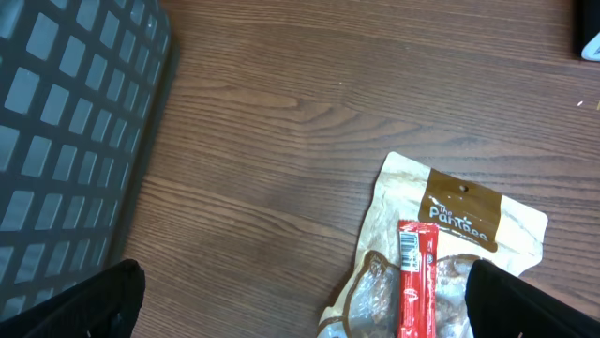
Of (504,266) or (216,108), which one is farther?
(216,108)

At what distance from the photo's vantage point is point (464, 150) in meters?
0.303

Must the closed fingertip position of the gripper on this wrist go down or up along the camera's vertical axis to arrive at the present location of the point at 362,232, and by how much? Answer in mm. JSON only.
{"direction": "down", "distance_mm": 26}

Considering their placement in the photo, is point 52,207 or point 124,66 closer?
point 52,207

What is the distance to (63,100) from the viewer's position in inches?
8.30

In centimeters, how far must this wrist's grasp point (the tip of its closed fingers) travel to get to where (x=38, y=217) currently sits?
21.5

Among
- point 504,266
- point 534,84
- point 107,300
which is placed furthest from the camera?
point 534,84

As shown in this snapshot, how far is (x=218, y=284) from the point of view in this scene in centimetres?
31.2

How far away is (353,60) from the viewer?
13.26 inches

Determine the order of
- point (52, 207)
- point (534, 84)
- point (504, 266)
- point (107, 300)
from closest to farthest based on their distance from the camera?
point (107, 300), point (52, 207), point (504, 266), point (534, 84)

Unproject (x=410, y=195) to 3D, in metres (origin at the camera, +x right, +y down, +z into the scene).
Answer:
(0.101, 0.024, 0.281)

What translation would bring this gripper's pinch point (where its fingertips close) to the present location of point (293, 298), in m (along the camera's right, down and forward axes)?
(-0.006, 0.092, 0.204)

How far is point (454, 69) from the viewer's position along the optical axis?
1.048ft

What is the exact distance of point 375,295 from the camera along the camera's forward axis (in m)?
0.272

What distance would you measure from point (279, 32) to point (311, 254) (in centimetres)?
25.4

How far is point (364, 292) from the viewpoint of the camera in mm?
274

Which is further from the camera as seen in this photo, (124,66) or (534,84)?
(534,84)

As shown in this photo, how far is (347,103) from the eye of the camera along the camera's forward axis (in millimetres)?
329

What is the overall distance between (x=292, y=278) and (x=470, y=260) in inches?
6.43

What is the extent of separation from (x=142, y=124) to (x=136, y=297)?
26.0 cm

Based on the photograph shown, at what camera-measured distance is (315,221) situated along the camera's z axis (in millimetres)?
310

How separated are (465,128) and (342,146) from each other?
12.5 centimetres

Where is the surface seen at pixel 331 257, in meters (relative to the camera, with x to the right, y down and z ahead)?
(0.030, 0.087, 0.302)

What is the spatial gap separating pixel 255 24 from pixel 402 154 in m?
0.230

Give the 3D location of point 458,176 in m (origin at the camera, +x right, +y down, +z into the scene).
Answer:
(0.156, 0.007, 0.299)

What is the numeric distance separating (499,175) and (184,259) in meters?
0.331

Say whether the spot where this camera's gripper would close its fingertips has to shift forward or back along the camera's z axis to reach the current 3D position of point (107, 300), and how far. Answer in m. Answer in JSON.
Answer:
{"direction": "back", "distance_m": 0.019}
